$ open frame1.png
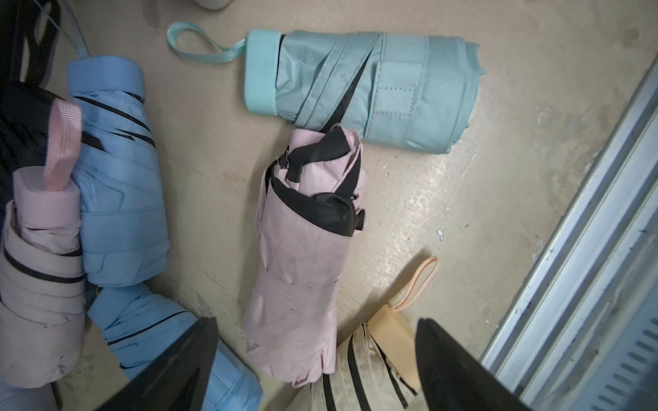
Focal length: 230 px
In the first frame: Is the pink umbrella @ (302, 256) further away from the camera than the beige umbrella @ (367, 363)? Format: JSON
{"answer": false}

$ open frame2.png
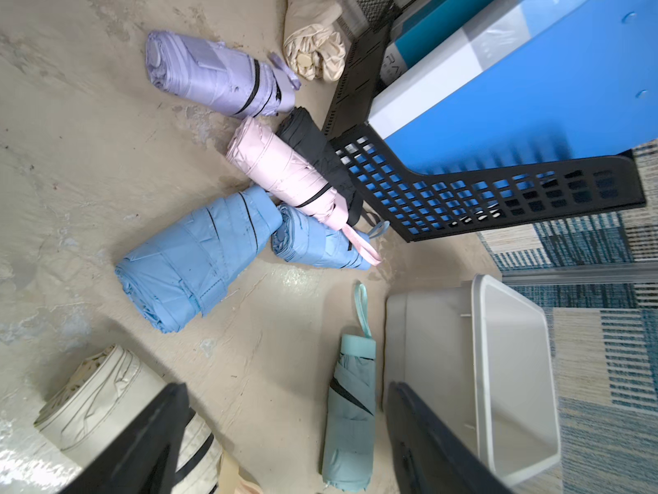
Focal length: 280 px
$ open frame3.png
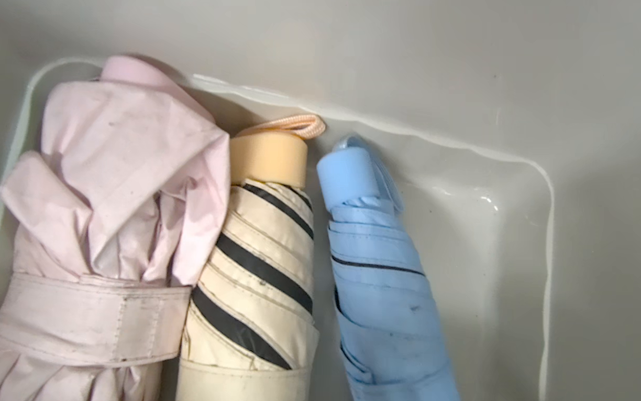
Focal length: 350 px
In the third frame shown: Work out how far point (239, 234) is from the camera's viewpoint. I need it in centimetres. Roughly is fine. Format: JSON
{"answer_cm": 16}

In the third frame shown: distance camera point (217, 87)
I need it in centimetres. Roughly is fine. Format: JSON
{"answer_cm": 17}

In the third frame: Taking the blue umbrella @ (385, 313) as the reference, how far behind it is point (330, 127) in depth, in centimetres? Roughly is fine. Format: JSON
{"answer_cm": 3}

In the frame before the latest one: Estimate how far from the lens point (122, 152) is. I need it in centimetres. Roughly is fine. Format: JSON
{"answer_cm": 22}

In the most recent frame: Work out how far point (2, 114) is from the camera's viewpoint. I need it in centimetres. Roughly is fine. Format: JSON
{"answer_cm": 15}

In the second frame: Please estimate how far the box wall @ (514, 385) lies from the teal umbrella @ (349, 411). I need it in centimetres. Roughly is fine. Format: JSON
{"answer_cm": 36}

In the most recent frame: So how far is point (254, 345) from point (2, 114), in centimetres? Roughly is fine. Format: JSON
{"answer_cm": 13}

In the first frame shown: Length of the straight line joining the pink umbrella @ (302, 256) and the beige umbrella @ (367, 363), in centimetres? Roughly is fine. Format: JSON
{"answer_cm": 11}

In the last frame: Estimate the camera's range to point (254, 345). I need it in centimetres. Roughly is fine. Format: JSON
{"answer_cm": 15}

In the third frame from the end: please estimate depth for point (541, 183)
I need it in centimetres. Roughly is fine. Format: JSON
{"answer_cm": 19}

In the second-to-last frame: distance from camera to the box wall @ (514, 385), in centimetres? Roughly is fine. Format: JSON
{"answer_cm": 54}

